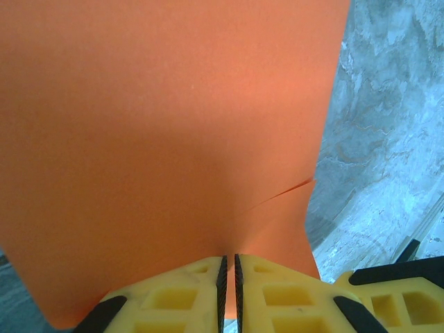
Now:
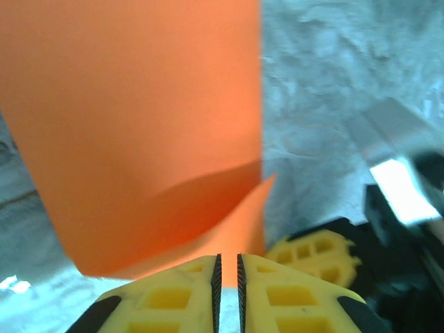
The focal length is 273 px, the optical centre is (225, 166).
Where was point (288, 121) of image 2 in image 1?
[346, 123]
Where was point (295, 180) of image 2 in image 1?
[339, 190]
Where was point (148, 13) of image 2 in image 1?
out of view
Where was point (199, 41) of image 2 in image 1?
[275, 11]
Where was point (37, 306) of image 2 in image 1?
out of view
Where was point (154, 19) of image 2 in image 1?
out of view
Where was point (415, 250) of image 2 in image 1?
out of view
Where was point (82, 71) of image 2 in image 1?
[111, 50]
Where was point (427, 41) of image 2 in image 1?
out of view
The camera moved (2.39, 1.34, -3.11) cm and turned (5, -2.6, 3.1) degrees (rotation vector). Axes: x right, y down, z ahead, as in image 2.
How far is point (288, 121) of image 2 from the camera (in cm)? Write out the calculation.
Same point in image 1: (346, 123)
Lens distortion: small
Without the rotation = (346, 123) rotated by (-5, 2.6, -3.1) degrees = (358, 140)
Parallax in x = 358 - 288 = 70 px
Pixels from centre = 358 - 225 = 133 px
Depth = (focal length × move right - pixels from centre × move ahead) / parallax = (273 × 2.39 - 133 × (-3.11)) / 70 = (652.47 - (-413.63)) / 70 = 1066.1 / 70 = 15.2 cm
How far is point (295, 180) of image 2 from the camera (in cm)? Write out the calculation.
Same point in image 1: (339, 190)
Lens distortion: small
Without the rotation = (339, 190) rotated by (-5, 2.6, -3.1) degrees = (357, 208)
Parallax in x = 357 - 295 = 62 px
Pixels from centre = 357 - 225 = 132 px
Depth = (focal length × move right - pixels from centre × move ahead) / parallax = (273 × 2.39 - 132 × (-3.11)) / 62 = (652.47 - (-410.52)) / 62 = 1062.99 / 62 = 17.1 cm
